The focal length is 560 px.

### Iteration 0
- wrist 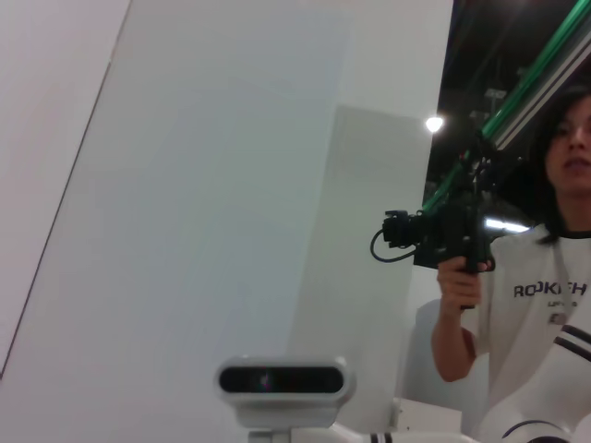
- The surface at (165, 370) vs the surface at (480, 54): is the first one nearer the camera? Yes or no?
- yes

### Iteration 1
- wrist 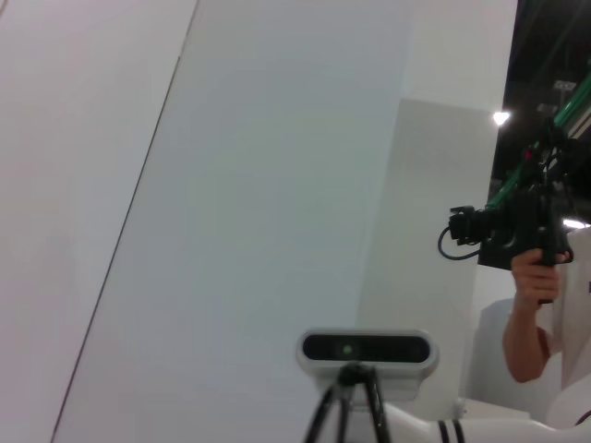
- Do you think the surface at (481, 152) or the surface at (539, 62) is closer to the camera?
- the surface at (481, 152)
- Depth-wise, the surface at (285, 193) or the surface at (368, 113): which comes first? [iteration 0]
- the surface at (285, 193)
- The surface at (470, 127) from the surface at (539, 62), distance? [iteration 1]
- 8.6 feet

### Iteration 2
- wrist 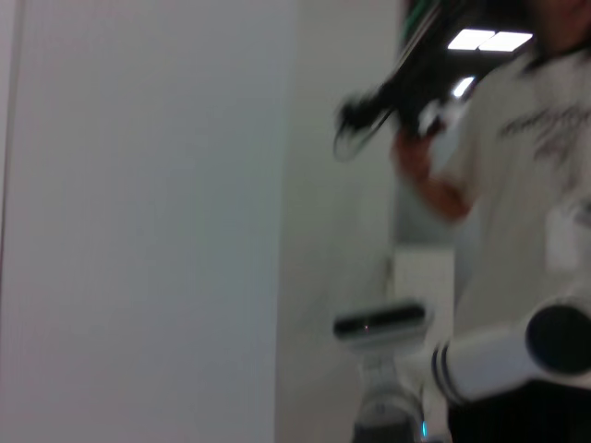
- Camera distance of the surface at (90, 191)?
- 2.6 feet
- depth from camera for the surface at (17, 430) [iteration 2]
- 2.5 feet
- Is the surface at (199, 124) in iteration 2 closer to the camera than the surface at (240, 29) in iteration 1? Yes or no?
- yes
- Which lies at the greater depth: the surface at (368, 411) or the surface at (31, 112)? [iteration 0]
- the surface at (368, 411)
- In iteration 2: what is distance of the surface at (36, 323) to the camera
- 2.6 feet
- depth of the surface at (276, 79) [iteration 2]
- 2.8 feet
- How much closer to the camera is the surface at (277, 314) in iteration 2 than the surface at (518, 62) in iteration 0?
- 10.5 feet
